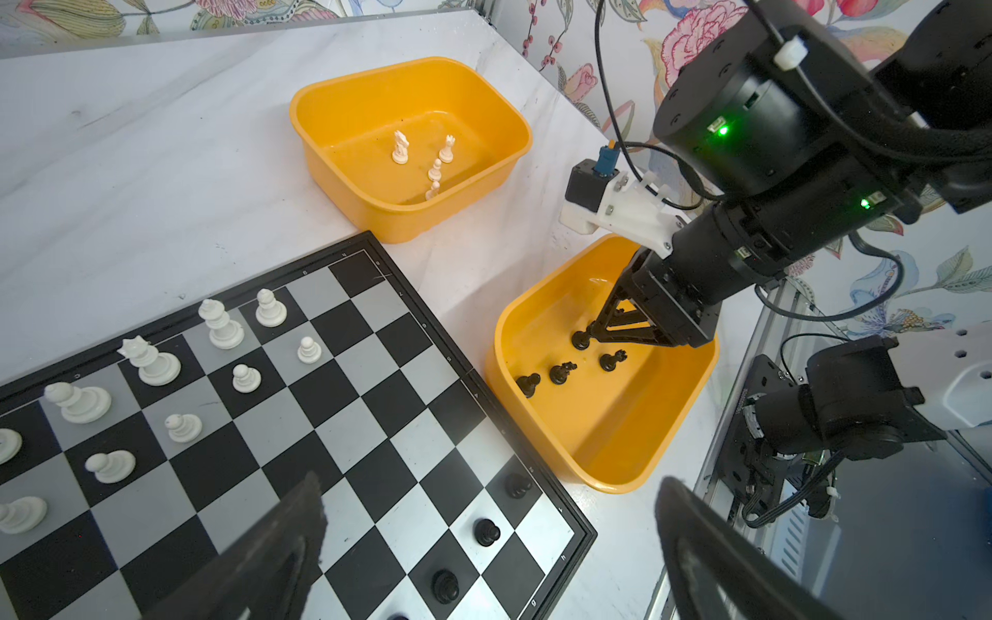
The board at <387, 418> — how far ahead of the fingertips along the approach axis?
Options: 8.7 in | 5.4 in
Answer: 5.4 in
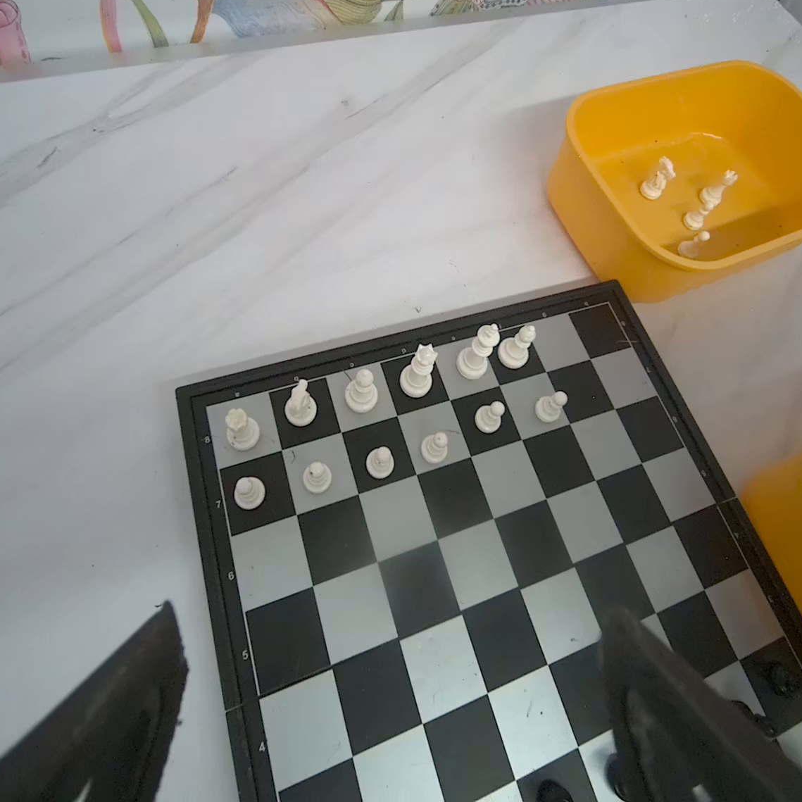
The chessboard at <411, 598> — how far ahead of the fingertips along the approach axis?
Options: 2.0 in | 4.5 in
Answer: 4.5 in
